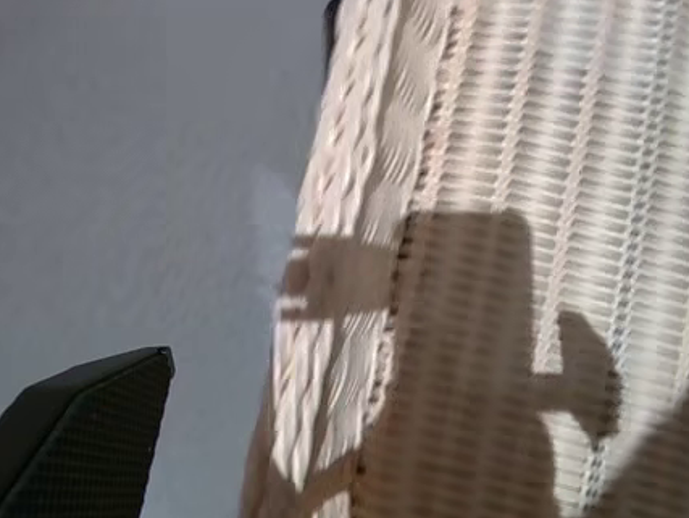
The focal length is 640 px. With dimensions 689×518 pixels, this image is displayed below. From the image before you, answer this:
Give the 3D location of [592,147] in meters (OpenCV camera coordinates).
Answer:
(0.087, -0.039, 0.222)

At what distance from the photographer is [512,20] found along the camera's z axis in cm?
22.8

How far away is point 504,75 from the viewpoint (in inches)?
8.90

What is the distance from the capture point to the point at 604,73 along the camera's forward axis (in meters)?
0.226

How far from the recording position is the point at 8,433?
74 mm

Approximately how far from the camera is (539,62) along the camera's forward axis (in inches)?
8.93

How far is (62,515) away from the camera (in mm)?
72

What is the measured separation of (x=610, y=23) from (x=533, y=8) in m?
0.028

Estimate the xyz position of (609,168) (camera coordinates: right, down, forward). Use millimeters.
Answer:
(92, -31, 221)

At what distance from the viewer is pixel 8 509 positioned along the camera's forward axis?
6.2 cm

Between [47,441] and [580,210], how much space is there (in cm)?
19.2

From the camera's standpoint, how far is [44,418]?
0.247 feet

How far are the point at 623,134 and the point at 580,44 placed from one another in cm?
3.6

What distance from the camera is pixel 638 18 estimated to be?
0.745 ft

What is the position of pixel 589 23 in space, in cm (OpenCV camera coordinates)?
(8.7, -8.4, 22.8)
